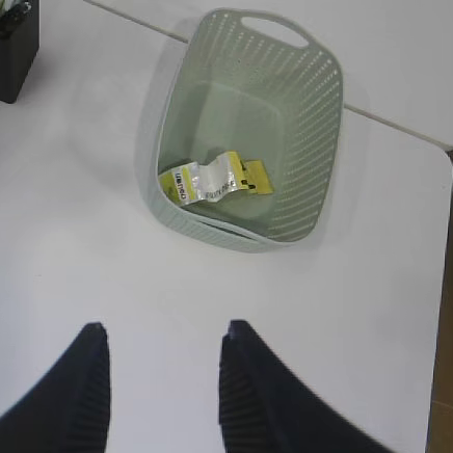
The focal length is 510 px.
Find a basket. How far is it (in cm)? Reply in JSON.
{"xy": [252, 94], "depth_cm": 55.1}
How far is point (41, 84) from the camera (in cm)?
50.7
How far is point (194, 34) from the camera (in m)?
0.461
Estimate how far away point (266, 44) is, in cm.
49.4
